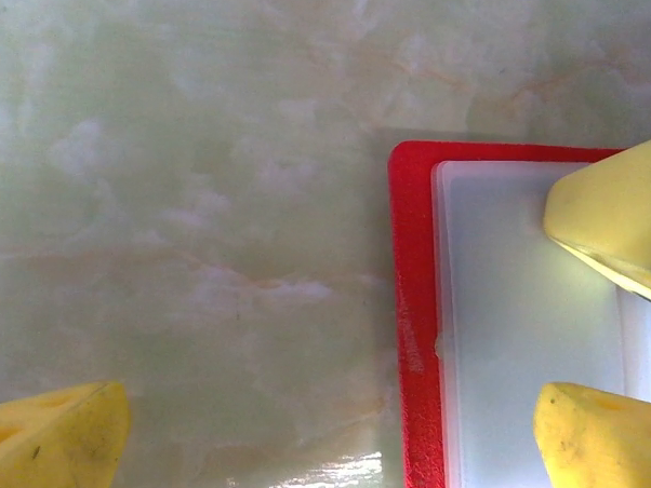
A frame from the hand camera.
Need depth of the red cover at (x=413, y=342) from the camera. Give it in millimetres. Digits only.
110

I'm wondering how far the red cover at (x=413, y=342) is from point (x=206, y=300). Give it in millimetres. Digits only.
54

Compute the depth of point (x=18, y=222) in camera coordinates. Give it in millimetres. Digits only.
98

